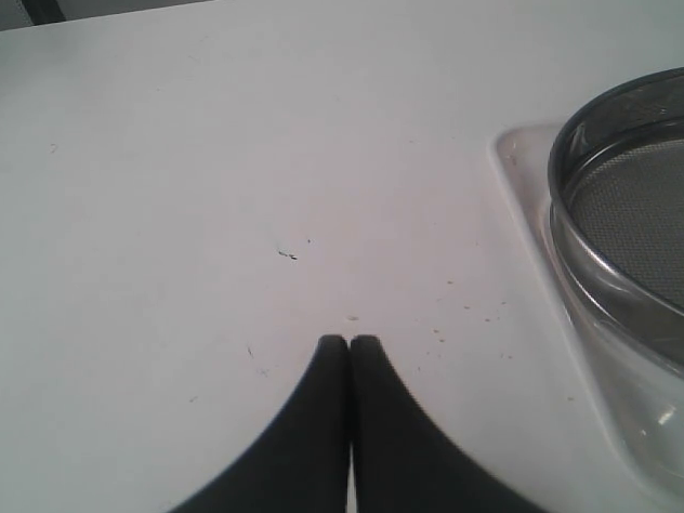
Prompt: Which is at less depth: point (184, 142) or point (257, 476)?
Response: Point (257, 476) sits closer.

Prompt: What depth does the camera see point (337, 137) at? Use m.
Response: It's about 0.401 metres away.

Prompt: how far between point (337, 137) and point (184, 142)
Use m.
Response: Best guess: 0.124 metres.

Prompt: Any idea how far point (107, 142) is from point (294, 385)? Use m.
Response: Just about 0.289 metres.

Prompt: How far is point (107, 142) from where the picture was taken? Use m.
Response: 0.434 metres or so.

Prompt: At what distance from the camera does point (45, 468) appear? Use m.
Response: Around 0.243 metres.

